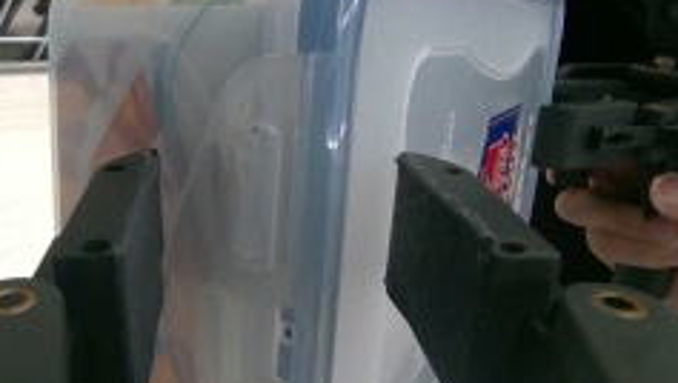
Query: Estimate how far the point at (213, 241) lies from the point at (359, 255) in the physical scene. [inches]
Result: As the crow flies, the point at (359, 255) to the point at (213, 241) is 1.3in.
Query: Report the depth value at the point at (147, 58). [inches]
Result: In this image, the depth of the point at (147, 58) is roughly 5.6in.
Query: Give the depth of the point at (359, 255) relative to the camera. [inches]
Result: The camera depth at the point at (359, 255) is 5.4in.
Query: Depth reading at the point at (81, 127), in inches?
Result: The depth of the point at (81, 127) is 6.1in.
Query: Estimate depth: the point at (359, 378). [inches]
Result: The estimated depth of the point at (359, 378) from the camera is 6.2in.
Query: Can you measure the point at (12, 244) to the point at (359, 378), in inches?
Result: Taking depth into account, the point at (12, 244) and the point at (359, 378) are 13.1in apart.
Query: Camera distance of the point at (12, 244), in inches?
Result: The depth of the point at (12, 244) is 15.6in.
